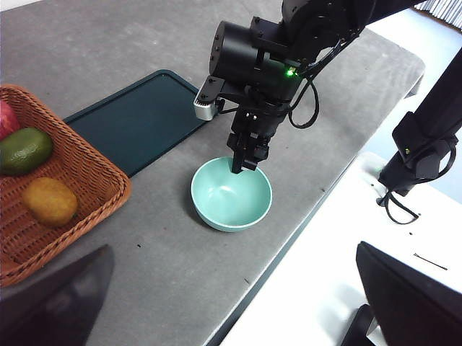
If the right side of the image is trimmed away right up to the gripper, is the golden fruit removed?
No
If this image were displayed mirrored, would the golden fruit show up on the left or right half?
Right
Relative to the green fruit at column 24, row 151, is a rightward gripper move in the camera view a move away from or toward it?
Away from
